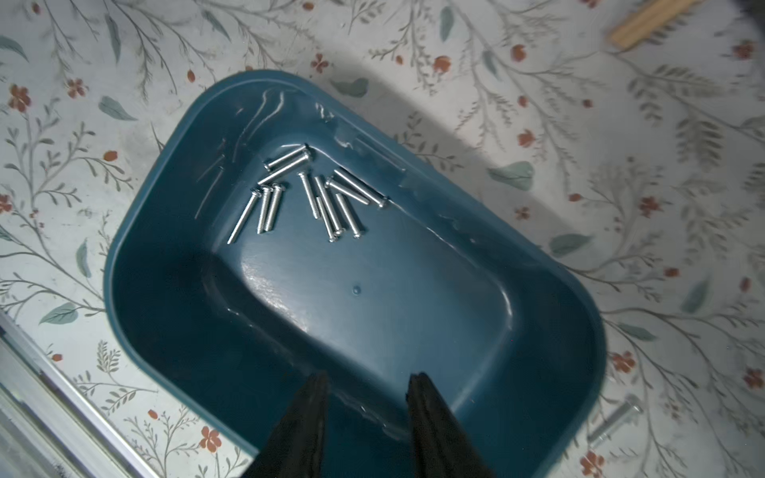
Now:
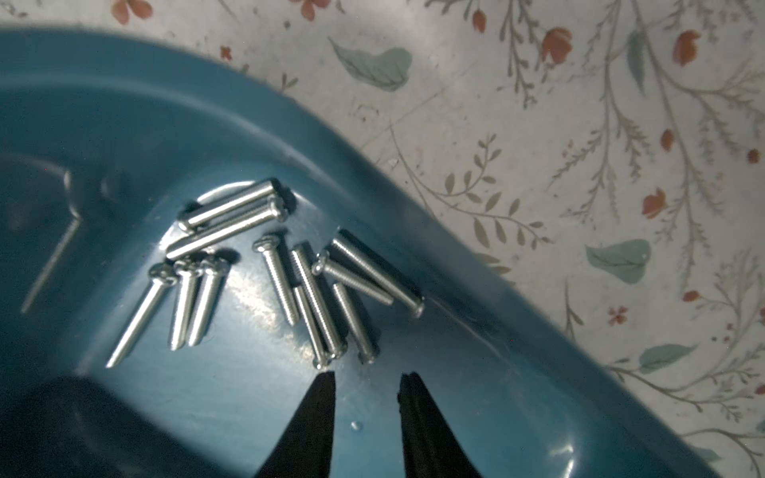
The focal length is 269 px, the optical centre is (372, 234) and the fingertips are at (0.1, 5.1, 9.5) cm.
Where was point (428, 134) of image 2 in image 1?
[381, 115]
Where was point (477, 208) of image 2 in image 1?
[413, 151]
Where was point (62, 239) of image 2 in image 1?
[215, 180]
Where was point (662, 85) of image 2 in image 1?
[509, 73]
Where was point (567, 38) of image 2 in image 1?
[447, 59]
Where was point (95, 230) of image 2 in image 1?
[228, 174]
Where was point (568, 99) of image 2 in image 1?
[454, 88]
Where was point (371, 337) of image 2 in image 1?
[358, 222]
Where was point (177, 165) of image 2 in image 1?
[263, 137]
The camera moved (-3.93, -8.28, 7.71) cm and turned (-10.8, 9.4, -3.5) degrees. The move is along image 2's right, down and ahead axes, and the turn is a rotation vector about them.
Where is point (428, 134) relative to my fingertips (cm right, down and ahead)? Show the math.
Same point in image 1: (381, 115)
Lens distortion: small, but non-square pixels can throw off triangulation
Estimated depth ≈ 10.0 cm
Right of the camera ≈ 2.1 cm
Down from the camera ≈ -3.5 cm
From the fingertips = (right, down, depth) − fingertips = (2.1, -3.5, 10.0) − (0.1, 5.1, 9.5) = (2.0, -8.6, 0.5) cm
Would the fingertips close on that exact spot? no
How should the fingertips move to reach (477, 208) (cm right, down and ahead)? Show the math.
Same point in image 1: (413, 151)
Lens distortion: small, but non-square pixels can throw off triangulation
Estimated depth ≈ 10.8 cm
Right of the camera = (x − centre x) × depth ÷ focal length = (477 − 372) × 10.8 ÷ 269 = 4.2 cm
Down from the camera = (y − centre y) × depth ÷ focal length = (208 − 234) × 10.8 ÷ 269 = -1.0 cm
From the fingertips = (right, down, depth) − fingertips = (4.2, -1.0, 10.8) − (0.1, 5.1, 9.5) = (4.1, -6.1, 1.3) cm
Would the fingertips close on that exact spot? no
